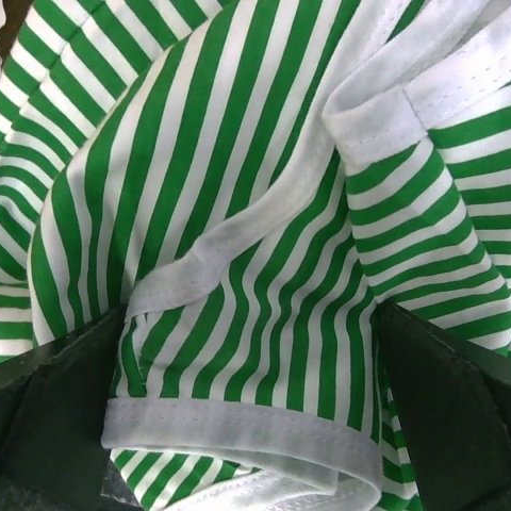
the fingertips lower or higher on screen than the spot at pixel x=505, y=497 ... higher
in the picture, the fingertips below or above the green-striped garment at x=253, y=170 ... below
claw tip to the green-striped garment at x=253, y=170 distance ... 5.8 cm
